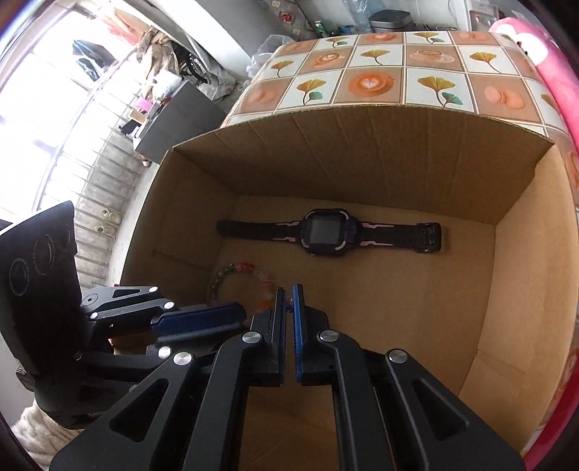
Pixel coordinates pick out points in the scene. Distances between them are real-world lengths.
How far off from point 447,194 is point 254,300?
19.9 cm

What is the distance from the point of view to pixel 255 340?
76 mm

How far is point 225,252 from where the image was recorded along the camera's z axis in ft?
0.850

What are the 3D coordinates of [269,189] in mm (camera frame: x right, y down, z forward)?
(-19, -54, 235)

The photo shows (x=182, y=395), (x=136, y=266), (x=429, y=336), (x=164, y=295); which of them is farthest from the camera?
(x=164, y=295)

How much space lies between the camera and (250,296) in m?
0.224

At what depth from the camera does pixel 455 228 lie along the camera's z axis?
0.147 meters

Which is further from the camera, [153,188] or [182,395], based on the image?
[153,188]

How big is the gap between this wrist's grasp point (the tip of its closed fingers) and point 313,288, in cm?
7.1

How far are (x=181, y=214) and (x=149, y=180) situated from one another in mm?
1967

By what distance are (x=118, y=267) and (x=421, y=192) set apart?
2.248 m

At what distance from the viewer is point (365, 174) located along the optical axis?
5.86 inches

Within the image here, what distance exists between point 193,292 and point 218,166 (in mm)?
147

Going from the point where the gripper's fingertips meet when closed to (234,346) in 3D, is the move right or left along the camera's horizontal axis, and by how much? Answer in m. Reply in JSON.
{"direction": "left", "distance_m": 0.020}

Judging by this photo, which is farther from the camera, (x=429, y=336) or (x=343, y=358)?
(x=429, y=336)

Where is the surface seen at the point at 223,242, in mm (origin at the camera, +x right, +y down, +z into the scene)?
(-78, 4, 266)

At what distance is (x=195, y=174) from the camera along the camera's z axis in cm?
22.2

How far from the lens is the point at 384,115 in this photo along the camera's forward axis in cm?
9.2

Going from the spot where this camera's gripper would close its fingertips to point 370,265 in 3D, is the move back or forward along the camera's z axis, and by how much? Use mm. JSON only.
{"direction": "forward", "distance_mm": 48}

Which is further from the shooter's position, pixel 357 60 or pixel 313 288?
pixel 357 60

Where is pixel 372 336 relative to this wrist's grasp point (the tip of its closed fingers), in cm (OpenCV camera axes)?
(6.8, 4.1, 2.9)

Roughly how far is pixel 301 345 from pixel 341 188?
0.140 metres

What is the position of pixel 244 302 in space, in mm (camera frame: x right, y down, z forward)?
(-45, 66, 226)

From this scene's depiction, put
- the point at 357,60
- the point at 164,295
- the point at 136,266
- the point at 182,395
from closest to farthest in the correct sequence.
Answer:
the point at 182,395, the point at 136,266, the point at 164,295, the point at 357,60

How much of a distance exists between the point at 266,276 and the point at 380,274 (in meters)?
0.110

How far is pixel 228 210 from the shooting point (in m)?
0.270

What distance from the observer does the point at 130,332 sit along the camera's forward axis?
11.3 centimetres
